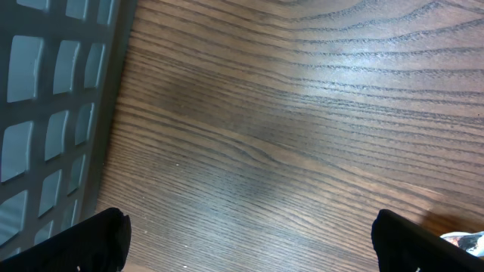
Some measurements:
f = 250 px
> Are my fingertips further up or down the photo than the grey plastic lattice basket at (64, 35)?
In the photo, the fingertips appear further down.
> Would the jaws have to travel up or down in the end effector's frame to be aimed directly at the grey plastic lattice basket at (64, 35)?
Move up.
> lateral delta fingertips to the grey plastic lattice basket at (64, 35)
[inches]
Should be 3.0 inches left.
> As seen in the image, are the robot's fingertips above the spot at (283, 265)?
Yes.
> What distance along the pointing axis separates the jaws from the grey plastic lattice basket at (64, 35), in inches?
1.8 inches or so.
